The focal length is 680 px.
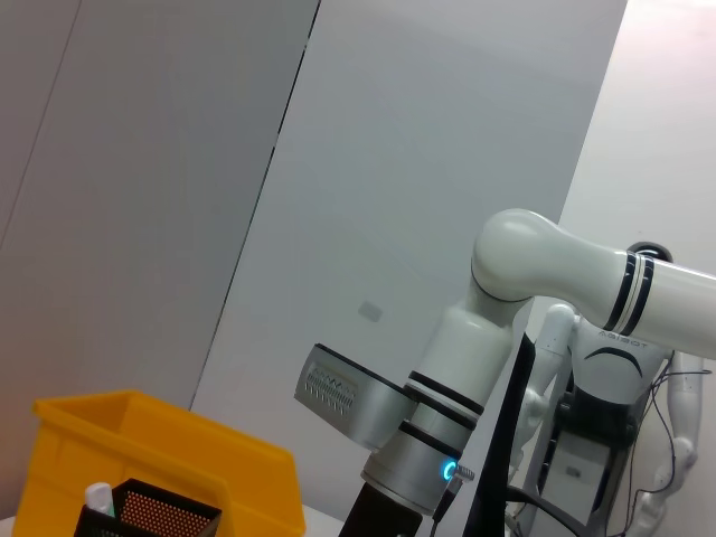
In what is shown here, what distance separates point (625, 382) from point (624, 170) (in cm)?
74.9

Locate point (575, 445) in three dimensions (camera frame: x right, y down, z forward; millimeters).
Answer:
(789, 612, 2408)

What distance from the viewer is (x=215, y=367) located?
3.094ft

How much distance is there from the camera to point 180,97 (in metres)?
0.72

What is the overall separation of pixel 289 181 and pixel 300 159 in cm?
3.5

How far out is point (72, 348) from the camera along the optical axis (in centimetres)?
67.4

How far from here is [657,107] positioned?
2.41 m

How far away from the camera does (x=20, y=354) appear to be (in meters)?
0.61

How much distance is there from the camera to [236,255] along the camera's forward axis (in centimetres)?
94.0

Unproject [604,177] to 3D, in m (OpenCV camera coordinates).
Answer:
(0.906, -0.337, 2.449)

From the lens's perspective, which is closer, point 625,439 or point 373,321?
point 373,321

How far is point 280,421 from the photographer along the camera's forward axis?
0.92m

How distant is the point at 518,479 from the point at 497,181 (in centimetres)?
187.0

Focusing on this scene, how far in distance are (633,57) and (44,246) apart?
2.37 m

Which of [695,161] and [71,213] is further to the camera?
[695,161]

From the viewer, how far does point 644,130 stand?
241.6 centimetres

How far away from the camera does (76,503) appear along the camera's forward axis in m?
0.54

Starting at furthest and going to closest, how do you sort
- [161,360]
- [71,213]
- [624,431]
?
[624,431] → [161,360] → [71,213]

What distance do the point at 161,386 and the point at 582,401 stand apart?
181.9cm

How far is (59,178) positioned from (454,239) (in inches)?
19.27

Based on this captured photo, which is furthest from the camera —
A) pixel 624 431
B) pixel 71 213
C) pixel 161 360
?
pixel 624 431

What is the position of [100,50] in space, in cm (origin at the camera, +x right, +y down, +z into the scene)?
(-21.8, -19.2, 59.9)
